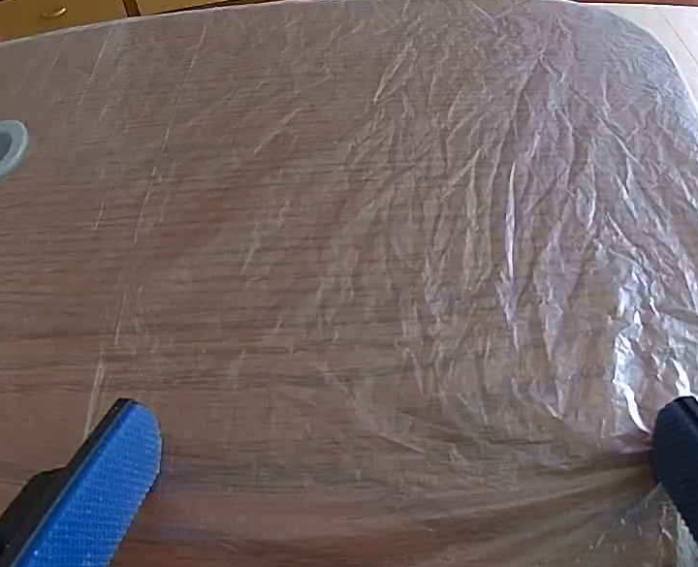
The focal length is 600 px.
**Less than 24 cm between the lens and the spot at pixel x=288, y=141? Write 1 for yes and 0 for no.**
1

**Tell me the distance from the viewpoint to the spot at pixel x=360, y=126.**
16.7 cm.

**How far off is the spot at pixel x=178, y=539 from whoever took this picture?**
11.1 cm.

**Work out how far the spot at pixel x=695, y=379 is from the camera's viewpoint.**
11.7 cm.

